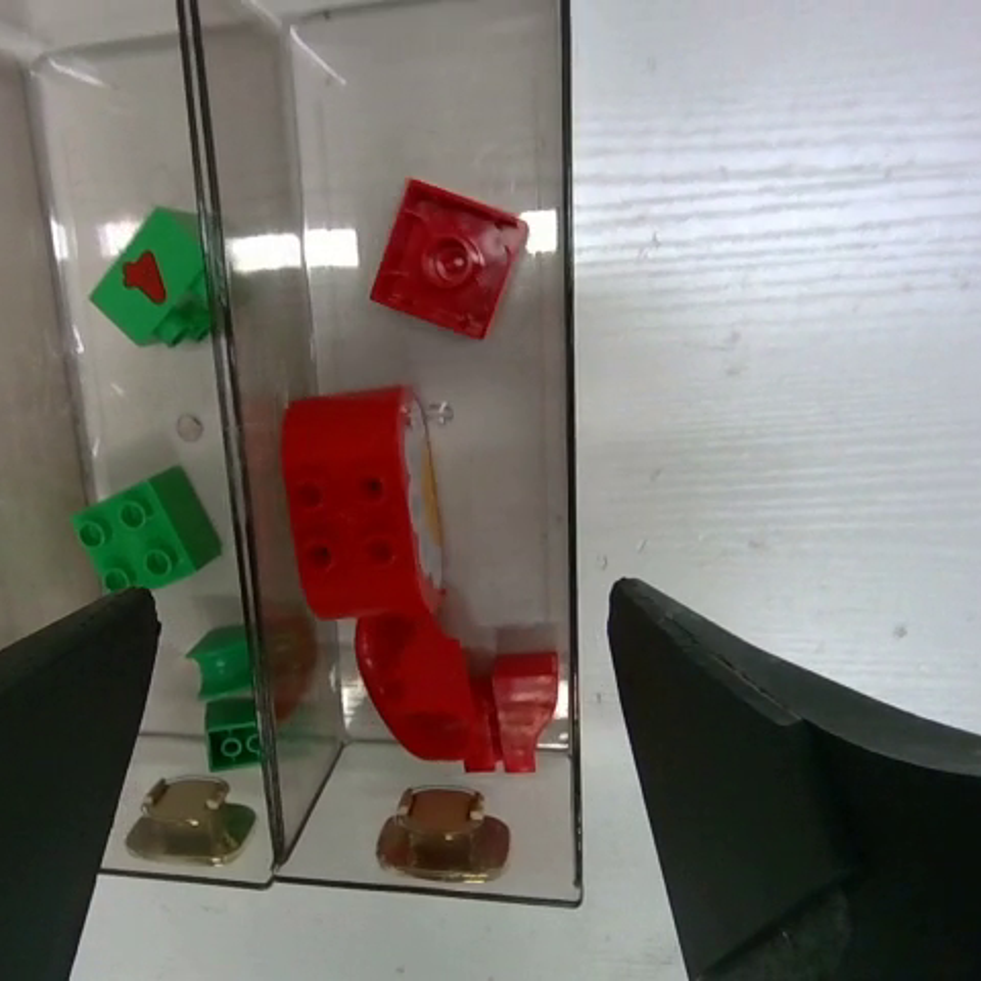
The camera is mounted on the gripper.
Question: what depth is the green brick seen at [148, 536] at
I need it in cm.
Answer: Depth: 24.2 cm.

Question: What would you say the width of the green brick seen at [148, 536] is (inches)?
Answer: Something like 1.4 in.

